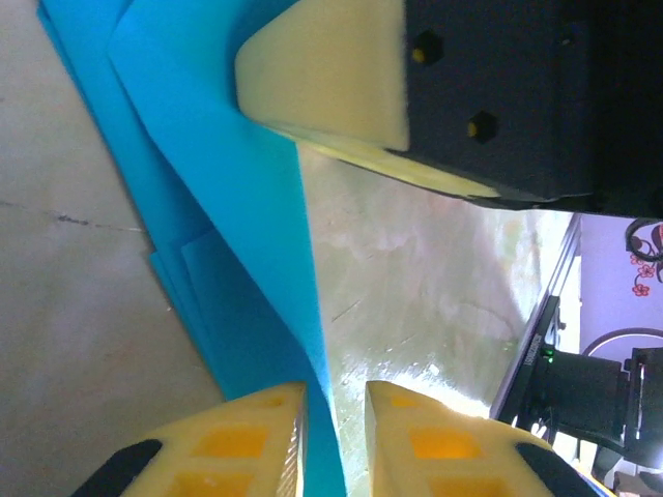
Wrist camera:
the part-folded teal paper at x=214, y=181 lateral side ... Left
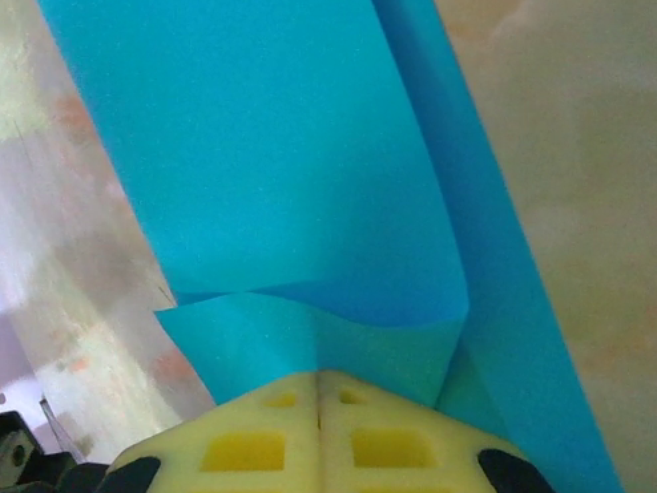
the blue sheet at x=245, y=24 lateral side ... Left
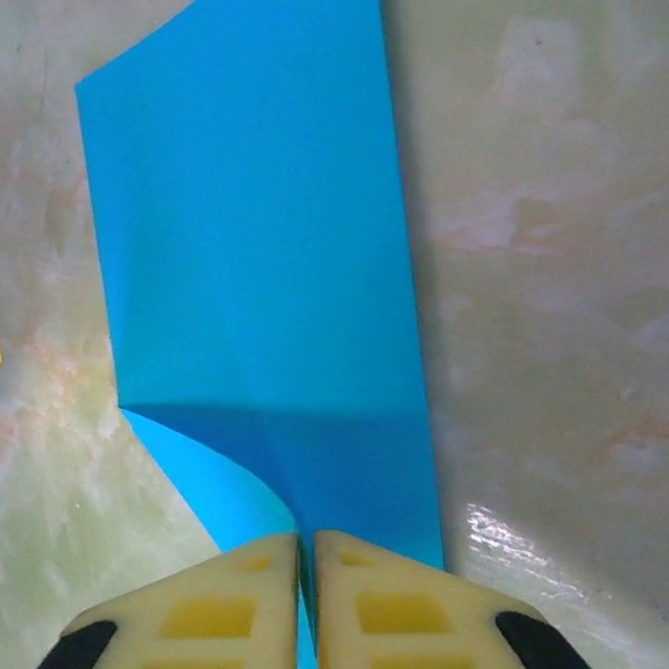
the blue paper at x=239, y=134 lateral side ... Left
